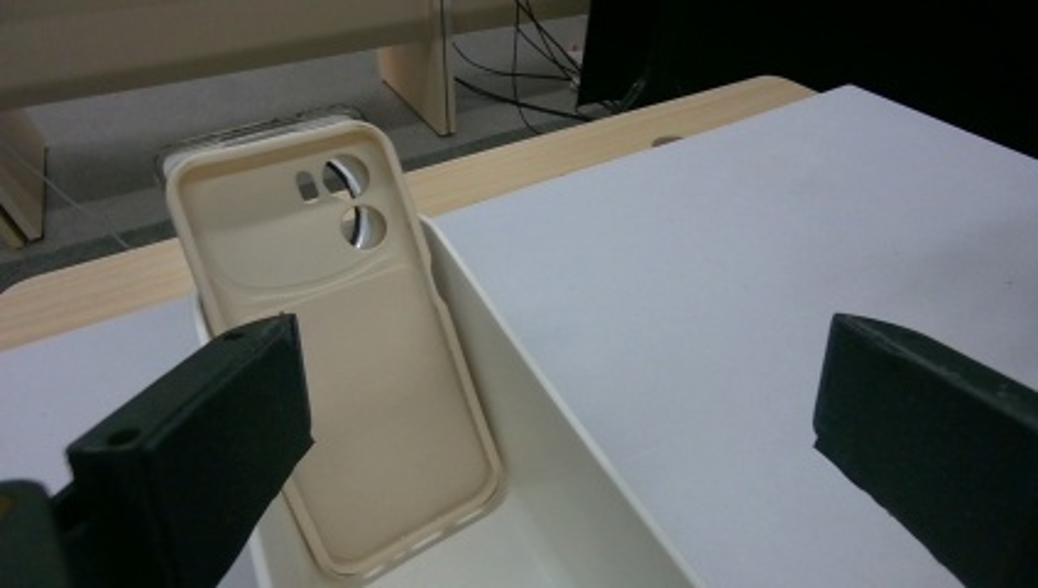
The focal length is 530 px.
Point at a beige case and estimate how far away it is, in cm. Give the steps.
Location: (290, 204)
Edges: (267, 138), (407, 551)
Size in pixels = sqrt((407 - 267)^2 + (551 - 138)^2) = 436 px
Real size: about 17.3 cm
Depth = focal length * real size / size in pixels = 530 * 17.3 / 436 = 21.0 cm
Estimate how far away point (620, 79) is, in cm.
157.6
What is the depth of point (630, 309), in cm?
33.1
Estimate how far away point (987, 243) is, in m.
0.39
